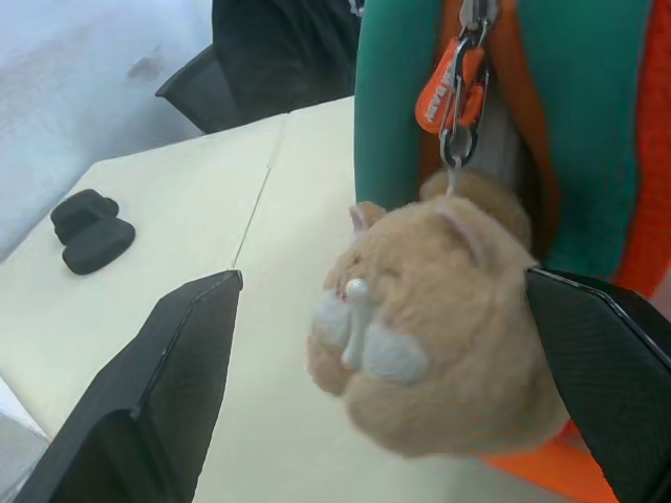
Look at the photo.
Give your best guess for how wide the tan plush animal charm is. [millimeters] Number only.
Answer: 56
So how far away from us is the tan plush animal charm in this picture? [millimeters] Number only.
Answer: 91
